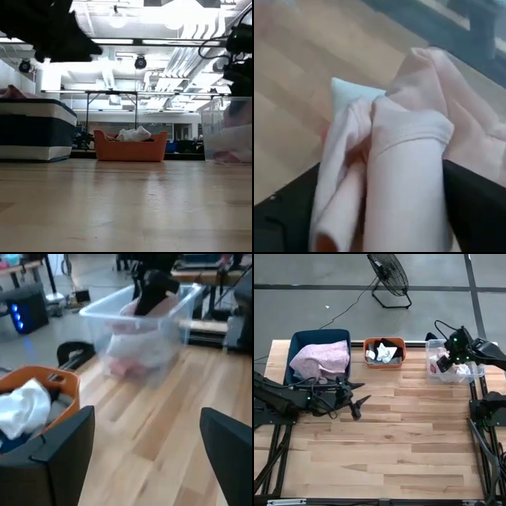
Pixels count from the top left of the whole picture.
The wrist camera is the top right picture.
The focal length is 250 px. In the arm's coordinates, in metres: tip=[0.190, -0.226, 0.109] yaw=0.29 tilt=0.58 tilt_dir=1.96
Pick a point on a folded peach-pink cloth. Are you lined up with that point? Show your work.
Folded peach-pink cloth: pixel (402, 184)
Spot straight below the gripper: (389, 169)
Error right in the picture: about 0.004 m
Error up in the picture: about -0.007 m
Picture right, in the arm's axes = (cos(yaw), sin(yaw)) = (cos(0.29), sin(0.29)) = (0.958, 0.286)
Picture up, in the arm's axes = (-sin(yaw), cos(yaw)) = (-0.286, 0.958)
Move = error right * picture right + error up * picture up = 0.004 * (0.958, 0.286) + (-0.007) * (-0.286, 0.958) = (0.006, -0.006) m
Target = tip + move = (0.190, -0.226) + (0.006, -0.006) = (0.196, -0.232) m
Length of the move = sqrt(0.006^2 + (-0.006)^2) = 0.008 m
Lined up (within 0.02 m)? 0.008 < 0.02, so yes
